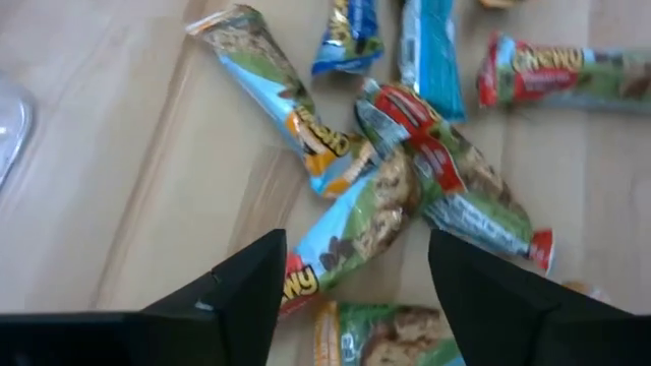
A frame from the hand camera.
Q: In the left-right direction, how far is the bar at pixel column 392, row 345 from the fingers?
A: 0.017 m to the right
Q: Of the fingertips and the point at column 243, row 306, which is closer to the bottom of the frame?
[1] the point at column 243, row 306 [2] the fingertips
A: 1
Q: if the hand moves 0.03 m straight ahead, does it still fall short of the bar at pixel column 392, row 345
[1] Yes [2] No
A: 2
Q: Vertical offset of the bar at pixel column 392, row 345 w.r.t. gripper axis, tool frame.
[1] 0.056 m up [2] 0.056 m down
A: 2
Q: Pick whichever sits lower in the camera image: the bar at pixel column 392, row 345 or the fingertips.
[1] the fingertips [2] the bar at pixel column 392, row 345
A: 2
